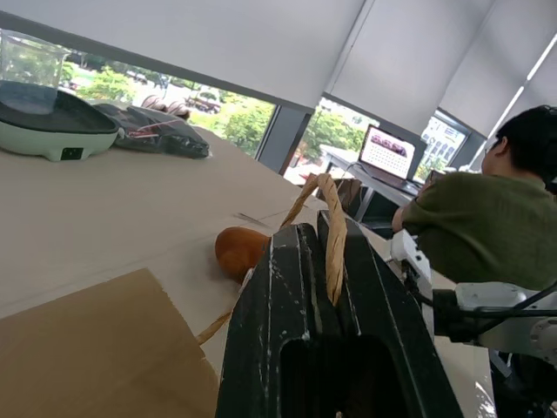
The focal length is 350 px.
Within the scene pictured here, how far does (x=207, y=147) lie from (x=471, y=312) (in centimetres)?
55.7

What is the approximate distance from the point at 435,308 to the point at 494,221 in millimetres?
702

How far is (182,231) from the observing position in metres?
0.44

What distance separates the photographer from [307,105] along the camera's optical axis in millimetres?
1505

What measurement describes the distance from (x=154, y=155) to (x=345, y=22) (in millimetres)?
1129

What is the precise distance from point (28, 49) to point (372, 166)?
1.36 m

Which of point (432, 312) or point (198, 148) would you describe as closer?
point (432, 312)

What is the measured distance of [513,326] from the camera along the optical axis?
1.036 feet

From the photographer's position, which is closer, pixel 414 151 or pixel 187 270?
pixel 187 270

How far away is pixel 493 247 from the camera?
885mm

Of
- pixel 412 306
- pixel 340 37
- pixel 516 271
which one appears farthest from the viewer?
pixel 340 37

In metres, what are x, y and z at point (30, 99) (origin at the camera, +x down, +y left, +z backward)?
(-0.153, 0.351, -0.481)

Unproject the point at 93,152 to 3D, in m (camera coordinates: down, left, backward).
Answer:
(-0.082, 0.273, -0.503)

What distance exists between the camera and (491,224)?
89.4cm

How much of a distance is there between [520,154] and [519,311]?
799 millimetres

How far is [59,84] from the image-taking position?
50.2 centimetres

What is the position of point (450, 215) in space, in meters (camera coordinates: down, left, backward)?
(0.020, -0.467, -0.937)

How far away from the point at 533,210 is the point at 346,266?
41.88 inches

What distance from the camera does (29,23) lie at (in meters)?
0.62

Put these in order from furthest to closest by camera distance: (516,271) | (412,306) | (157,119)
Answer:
(516,271), (157,119), (412,306)

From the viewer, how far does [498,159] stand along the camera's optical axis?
0.98 m

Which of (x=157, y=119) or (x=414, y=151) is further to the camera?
(x=414, y=151)

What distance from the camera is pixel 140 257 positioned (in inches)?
14.36
